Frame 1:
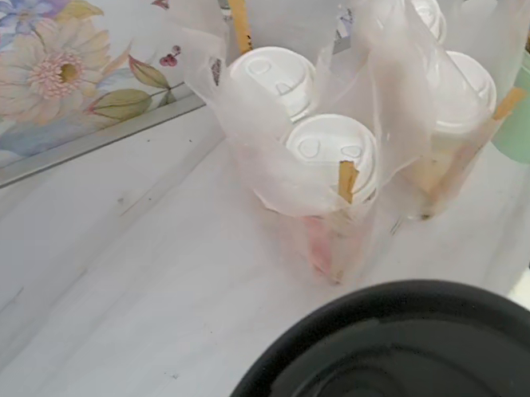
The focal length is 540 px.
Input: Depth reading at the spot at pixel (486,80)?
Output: about 43.0 centimeters
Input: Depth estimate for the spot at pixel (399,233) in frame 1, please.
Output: about 59.7 centimeters
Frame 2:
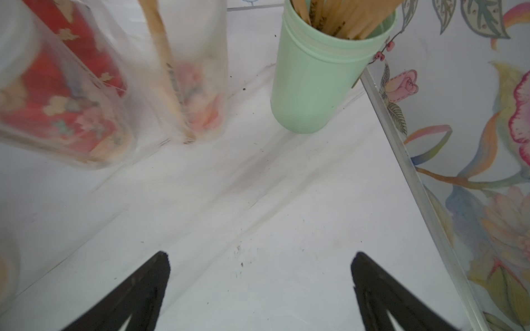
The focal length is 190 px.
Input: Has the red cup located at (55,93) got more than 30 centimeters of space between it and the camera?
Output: no
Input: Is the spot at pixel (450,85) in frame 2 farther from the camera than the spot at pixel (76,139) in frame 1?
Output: no
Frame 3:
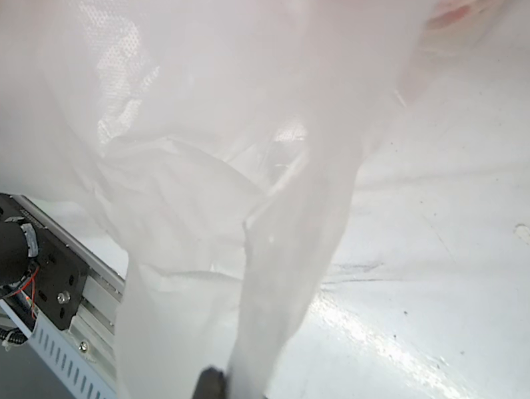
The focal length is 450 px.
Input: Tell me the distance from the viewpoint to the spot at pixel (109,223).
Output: about 41.9 centimeters
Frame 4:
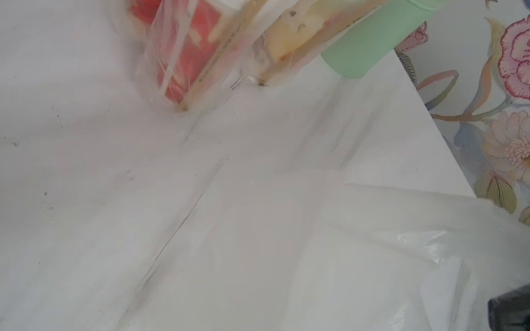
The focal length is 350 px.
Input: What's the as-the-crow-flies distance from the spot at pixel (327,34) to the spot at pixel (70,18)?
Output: about 28.5 centimeters
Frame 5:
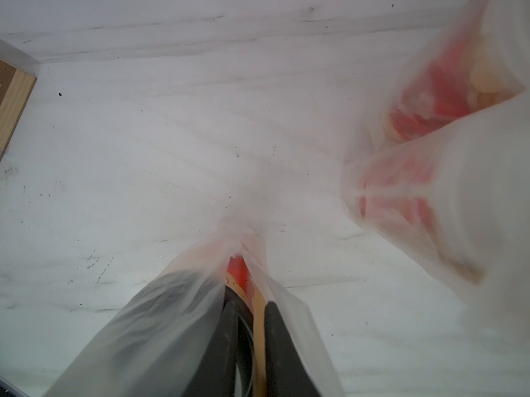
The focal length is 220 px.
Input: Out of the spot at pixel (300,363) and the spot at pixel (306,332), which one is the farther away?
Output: the spot at pixel (306,332)
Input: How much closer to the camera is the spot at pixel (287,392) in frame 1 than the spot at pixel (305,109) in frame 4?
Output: 39.9 centimeters
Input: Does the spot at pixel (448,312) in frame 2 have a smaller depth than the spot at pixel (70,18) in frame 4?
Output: yes
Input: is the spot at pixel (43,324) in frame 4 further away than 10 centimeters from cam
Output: yes
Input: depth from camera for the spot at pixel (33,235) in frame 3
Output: about 46.2 centimeters
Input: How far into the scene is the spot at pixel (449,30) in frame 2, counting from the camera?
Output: about 26.6 centimeters
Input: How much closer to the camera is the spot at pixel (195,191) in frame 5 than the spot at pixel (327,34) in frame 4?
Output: 10.2 centimeters
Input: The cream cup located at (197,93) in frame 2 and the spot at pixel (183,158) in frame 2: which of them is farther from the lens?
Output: the spot at pixel (183,158) in frame 2
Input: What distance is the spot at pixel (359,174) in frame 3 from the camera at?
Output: about 30.6 centimeters
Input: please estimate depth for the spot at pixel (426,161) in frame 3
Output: about 28.6 centimeters
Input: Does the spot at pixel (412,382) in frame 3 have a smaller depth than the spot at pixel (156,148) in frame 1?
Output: yes
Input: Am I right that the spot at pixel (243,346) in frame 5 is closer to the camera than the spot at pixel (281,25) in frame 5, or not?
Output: yes
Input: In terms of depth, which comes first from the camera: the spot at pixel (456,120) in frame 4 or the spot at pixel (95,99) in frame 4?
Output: the spot at pixel (95,99) in frame 4
